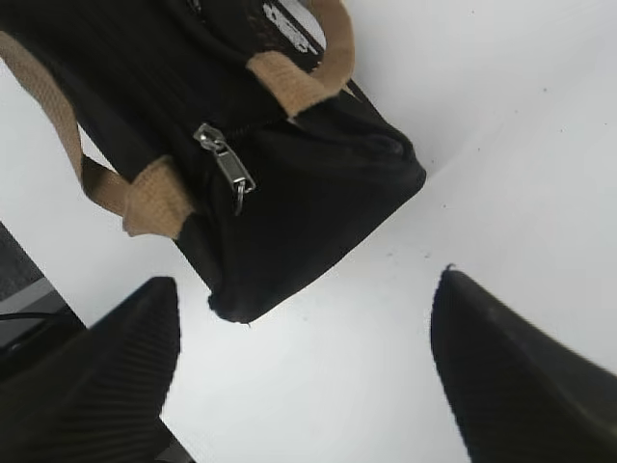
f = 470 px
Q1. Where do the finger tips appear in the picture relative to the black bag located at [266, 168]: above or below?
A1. Below

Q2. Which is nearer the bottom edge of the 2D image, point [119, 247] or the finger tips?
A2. The finger tips

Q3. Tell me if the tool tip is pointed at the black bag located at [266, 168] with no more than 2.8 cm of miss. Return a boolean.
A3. True

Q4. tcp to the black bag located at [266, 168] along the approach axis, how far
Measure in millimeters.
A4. 113 mm

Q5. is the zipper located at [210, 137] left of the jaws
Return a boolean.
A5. True

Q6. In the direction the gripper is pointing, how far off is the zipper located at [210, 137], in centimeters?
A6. 11.8 cm

